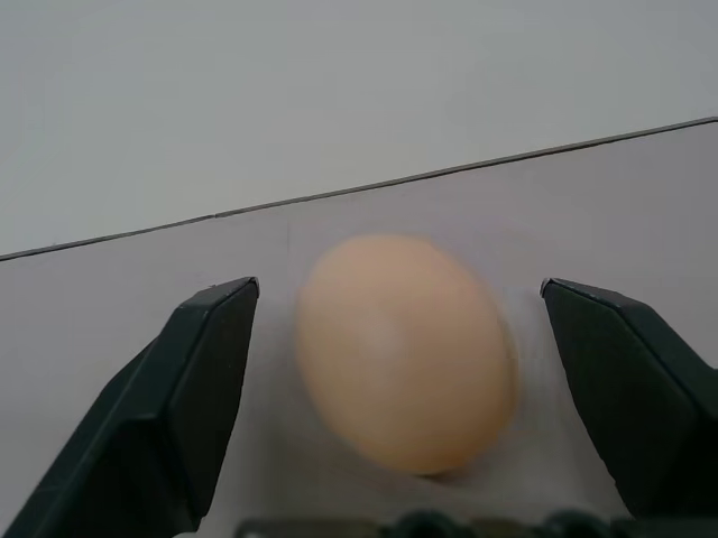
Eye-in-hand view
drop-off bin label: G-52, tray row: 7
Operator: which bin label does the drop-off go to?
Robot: The drop-off bin label is G-52.
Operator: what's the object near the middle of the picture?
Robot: It looks like a light brown egg.
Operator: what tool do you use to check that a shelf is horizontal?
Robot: A spirit level
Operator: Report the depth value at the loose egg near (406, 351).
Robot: 7.7 centimetres.
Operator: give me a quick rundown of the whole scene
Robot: A light brown egg sits on a pale, plain surface, with a dark gripper finger on either side of it. A thin dark line runs at a slant across the surface behind the egg. Nothing else is lying around it.
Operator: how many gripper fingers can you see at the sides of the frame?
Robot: Two gripper fingers are visible, one on each side.
